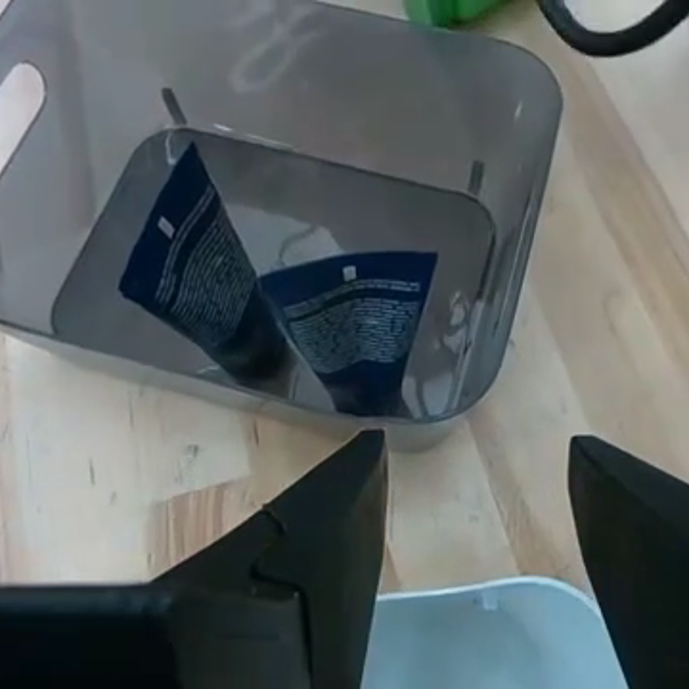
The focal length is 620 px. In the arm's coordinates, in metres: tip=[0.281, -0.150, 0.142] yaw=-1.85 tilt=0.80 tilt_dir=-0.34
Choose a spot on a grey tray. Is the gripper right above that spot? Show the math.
Grey tray: pixel (284, 228)
Spot straight below the gripper: (430, 557)
Gap right in the image ≈ -0.065 m
Gap up in the image ≈ 0.137 m
Image right, in the arm's axes = (cos(yaw), sin(yaw)) = (cos(-1.85), sin(-1.85)) = (-0.276, -0.961)
Image up, in the arm's axes = (-sin(yaw), cos(yaw)) = (0.961, -0.276)
Move = gap right · image right + gap up · image up = -0.065 · (-0.276, -0.961) + 0.137 · (0.961, -0.276) = (0.150, 0.025) m
New position = tip + move = (0.281, -0.150) + (0.150, 0.025) = (0.431, -0.125) m
Length of the move = √(0.150² + 0.025²) = 0.152 m
Lined up (within 0.02 m)? 0.152 ≥ 0.02, so no
